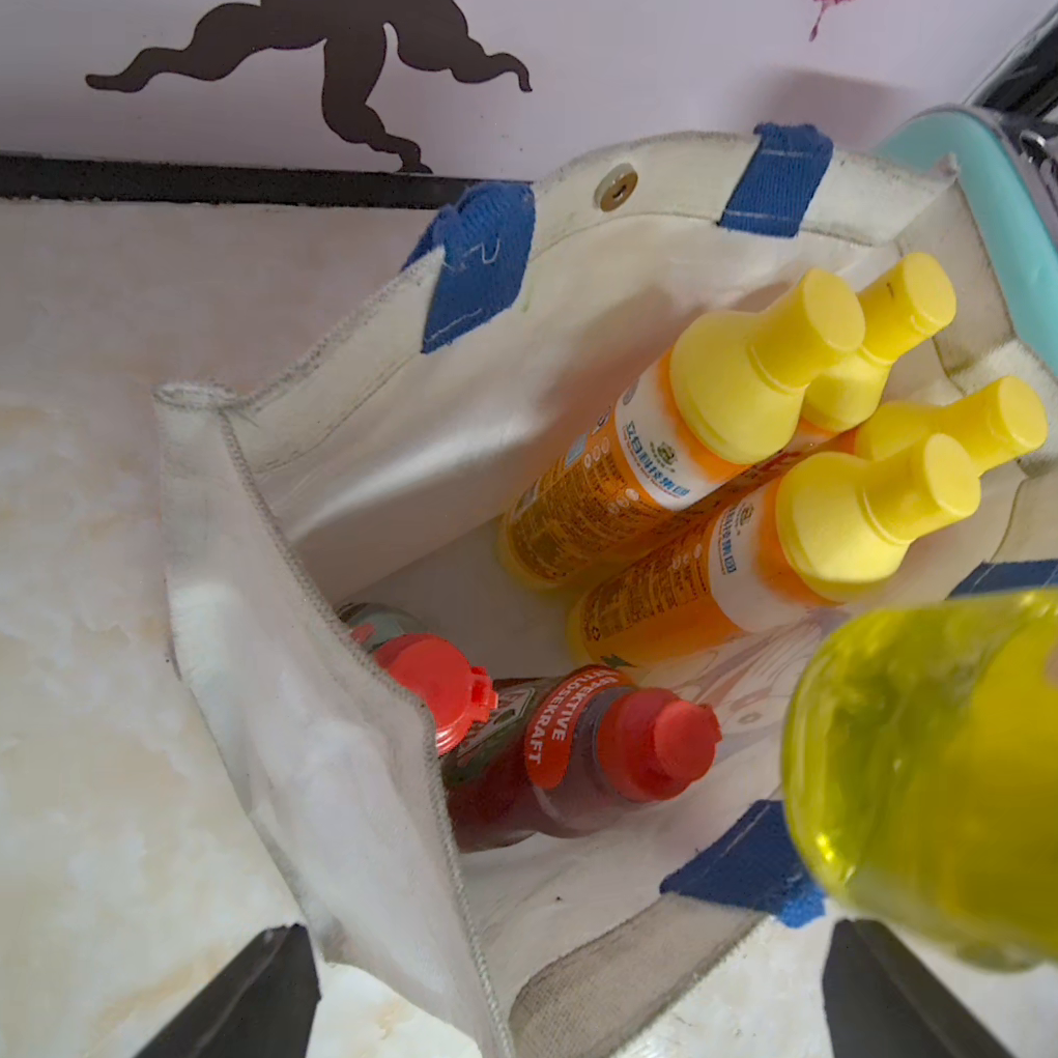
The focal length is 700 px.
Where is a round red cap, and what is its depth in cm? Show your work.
Position in the image: (428, 666)
Opposite edges: (409, 634), (472, 726)
Apparent span = sqrt((472 - 409)**2 + (726 - 634)**2) = 112 px
Physical span ~ 2.6 cm
Depth = focal length * physical span / apparent span = 700 * 2.6 / 112 = 16.2 cm
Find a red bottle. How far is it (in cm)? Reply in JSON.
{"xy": [588, 744], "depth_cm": 21.5}
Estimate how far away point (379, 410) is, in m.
0.200
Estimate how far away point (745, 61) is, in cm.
52.9
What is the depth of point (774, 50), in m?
0.533
